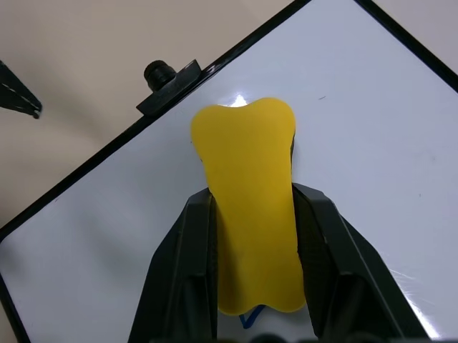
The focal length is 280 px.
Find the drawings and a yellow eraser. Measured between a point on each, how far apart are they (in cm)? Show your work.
Drawings: at (250, 317), depth: about 9.4 cm
Yellow eraser: at (250, 215), depth: about 8.9 cm
Gap across the image: about 3.5 cm
Depth gap = 9.4 - 8.9 = 0.5 cm
Distance = sqrt(gap across the image^2 + depth gap^2) = sqrt(3.5^2 + 0.5^2) = 3.5 cm
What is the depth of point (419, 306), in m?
0.092
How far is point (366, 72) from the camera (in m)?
0.114
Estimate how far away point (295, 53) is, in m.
0.121
